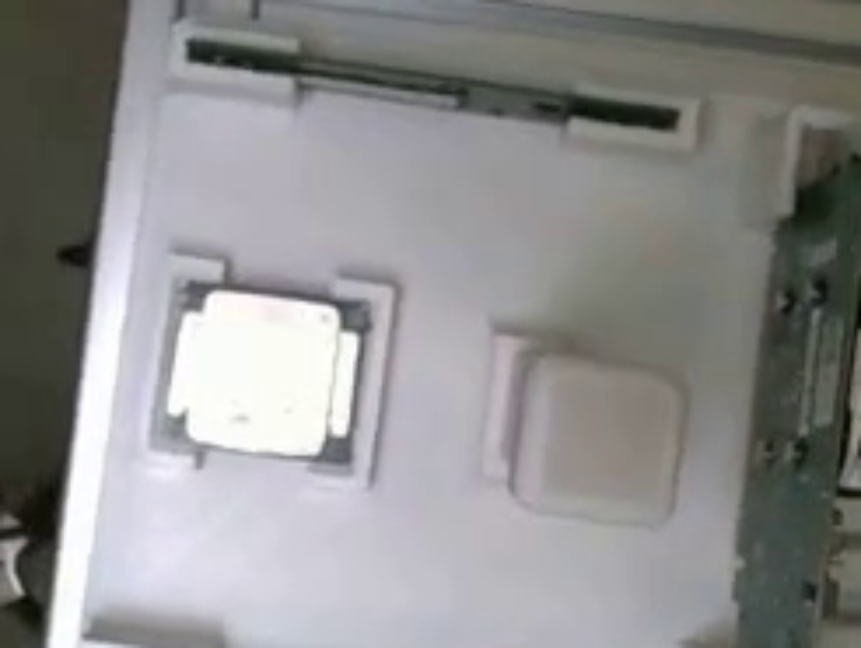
- Tapping the CPU chip at (264,373) on its right edge sends it which way, toward the centre or away from the centre of the image?
- Away from the centre.
- Of the two upright gridlines in a rule-of-thirds overlay, which one, left or right, is closer to the CPU chip at (264,373)?
- Left.
- Which of the white square block at (586,432) or the upright expansion card at (838,450) could be slid right, as the camera sees it, without getting any closer to the other?
- The upright expansion card.
- Trimming the picture from its right side, which would disappear sooner: the upright expansion card at (838,450) or the white square block at (586,432)?
- The upright expansion card.
